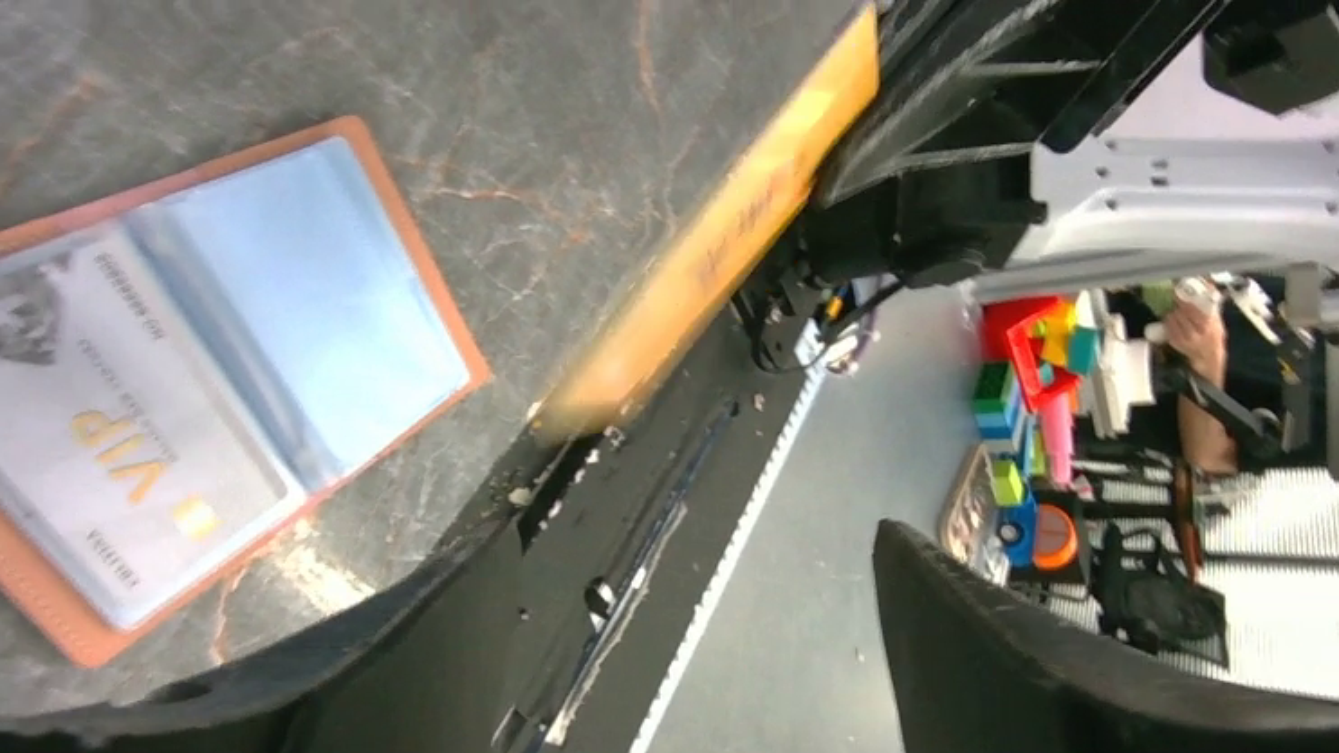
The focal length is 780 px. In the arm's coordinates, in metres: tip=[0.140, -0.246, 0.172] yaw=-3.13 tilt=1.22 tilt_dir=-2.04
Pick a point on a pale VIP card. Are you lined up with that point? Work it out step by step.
Pale VIP card: pixel (89, 416)
Spot straight below the gripper: (295, 527)
Gap right in the image ≈ -0.059 m
Gap up in the image ≈ 0.030 m
Image right, in the arm's axes = (cos(yaw), sin(yaw)) = (cos(-3.13), sin(-3.13)) = (-1.000, -0.012)
Image up, in the arm's axes = (-sin(yaw), cos(yaw)) = (0.012, -1.000)
Move = gap right × image right + gap up × image up = -0.059 × (-1.000, -0.012) + 0.030 × (0.012, -1.000) = (0.059, -0.029) m
Target = tip + move = (0.140, -0.246) + (0.059, -0.029) = (0.199, -0.275) m
Length of the move = √(0.059² + (-0.029)²) = 0.066 m
Lined up (within 0.02 m)? 0.066 ≥ 0.02, so no
